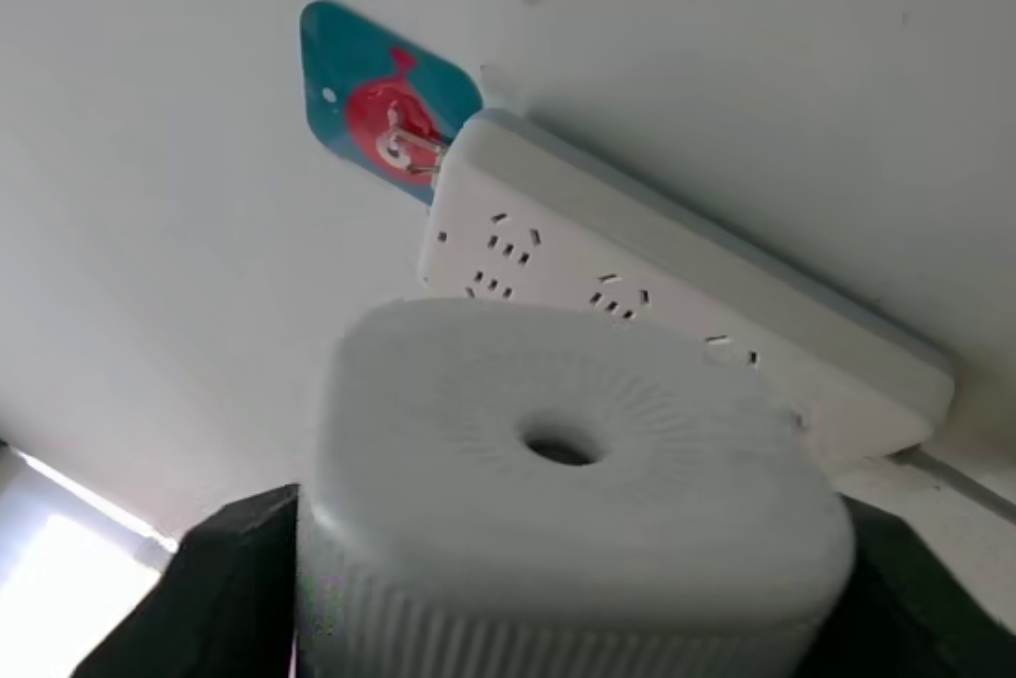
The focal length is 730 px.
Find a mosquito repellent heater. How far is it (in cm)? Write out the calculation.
Position in the image: (577, 539)
Edge pixels: (298, 554), (823, 620)
Size in the image = √((823 - 298)² + (620 - 554)²) = 529 px
Actual size ≈ 5.1 cm
Depth = focal length · actual size / size in the image = 730 · 5.1 / 529 = 7.0 cm
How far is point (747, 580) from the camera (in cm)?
6.6
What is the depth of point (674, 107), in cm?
19.8
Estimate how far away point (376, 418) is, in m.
0.077
